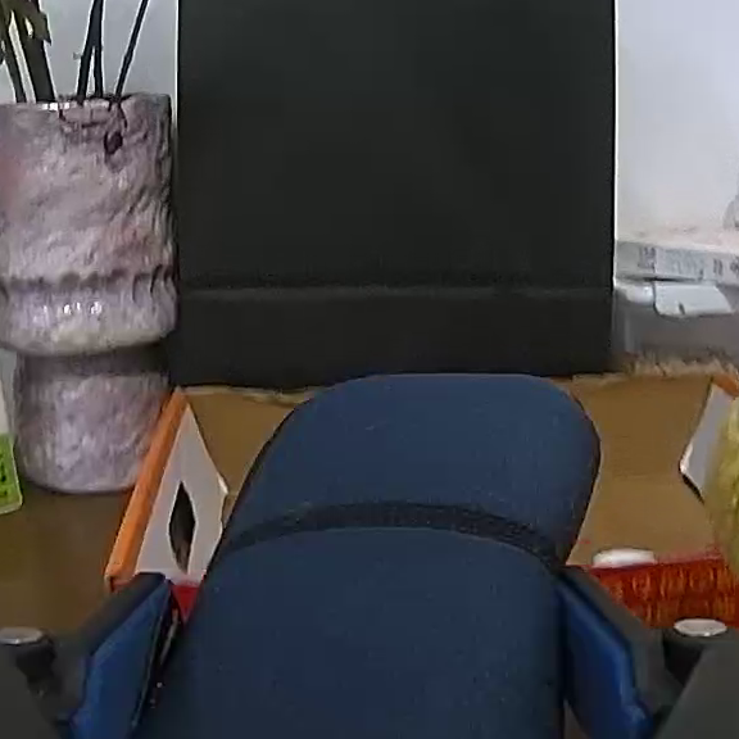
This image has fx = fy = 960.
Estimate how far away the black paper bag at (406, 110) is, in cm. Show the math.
True span: about 24.6 cm
Edges: (178, 108), (613, 112)
Span in the image = sqrt((613 - 178)^2 + (112 - 108)^2) = 435 px
Distance from the camera = focal length * true span / span in the image = 960 * 24.6 / 435 = 54.3 cm
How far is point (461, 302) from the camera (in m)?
0.55
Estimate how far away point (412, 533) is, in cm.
14.0
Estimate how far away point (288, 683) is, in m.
0.12
